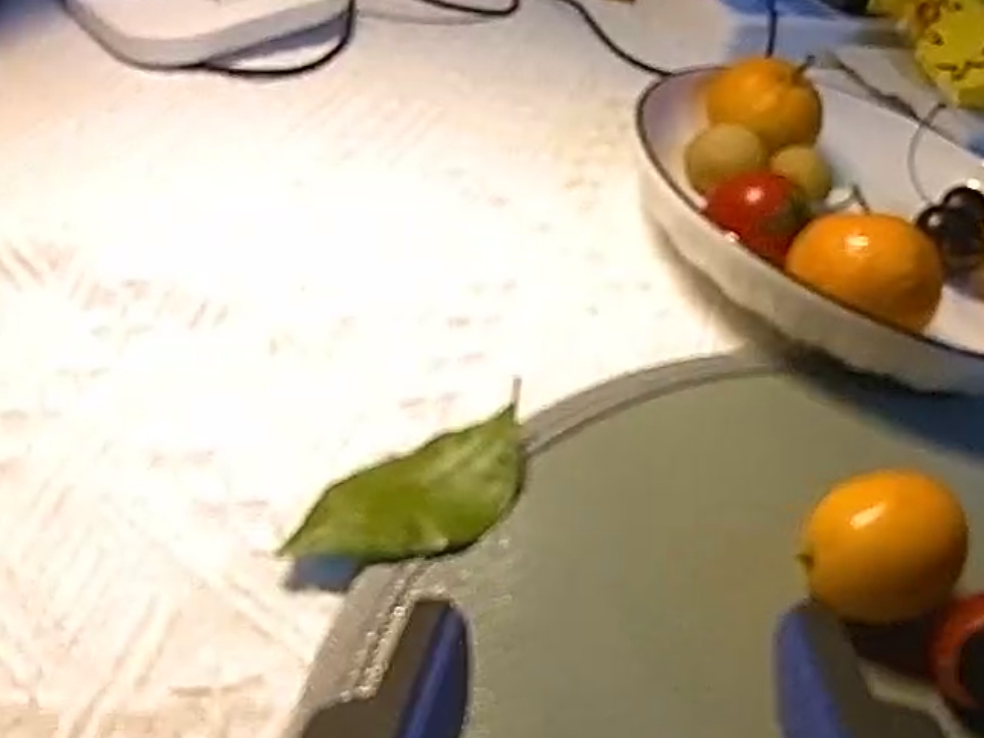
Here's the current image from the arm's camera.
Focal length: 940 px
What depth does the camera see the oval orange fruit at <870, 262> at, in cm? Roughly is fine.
In this image, the depth of the oval orange fruit at <870, 262> is roughly 24 centimeters.

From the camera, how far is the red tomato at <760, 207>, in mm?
The red tomato at <760, 207> has a depth from the camera of 264 millimeters.

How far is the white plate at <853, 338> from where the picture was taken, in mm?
The white plate at <853, 338> appears at a camera distance of 240 millimeters.

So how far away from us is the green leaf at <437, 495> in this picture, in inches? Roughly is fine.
The green leaf at <437, 495> sits 7 inches from the camera.

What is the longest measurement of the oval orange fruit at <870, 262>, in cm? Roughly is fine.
The length of the oval orange fruit at <870, 262> is about 4 centimeters.

